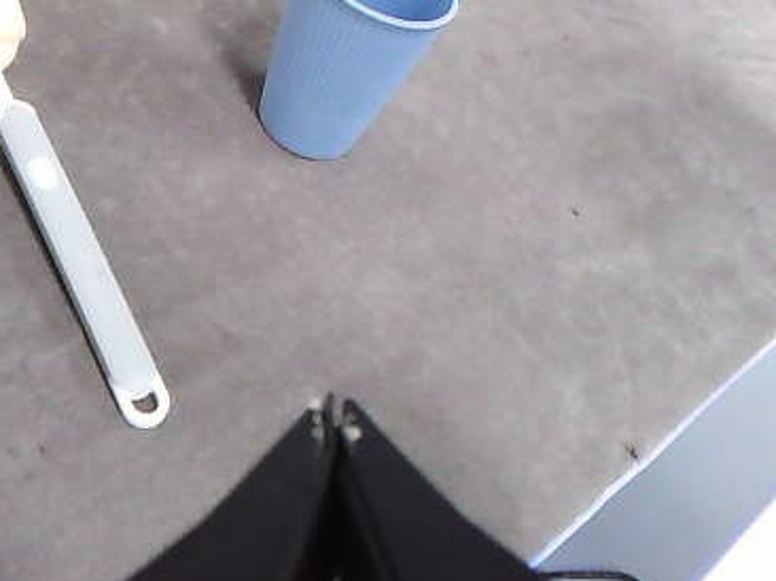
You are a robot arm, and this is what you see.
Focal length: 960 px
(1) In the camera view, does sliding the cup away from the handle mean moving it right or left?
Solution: Right.
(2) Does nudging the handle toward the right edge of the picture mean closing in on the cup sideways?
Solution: Yes.
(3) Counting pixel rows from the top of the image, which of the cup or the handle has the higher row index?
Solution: The handle.
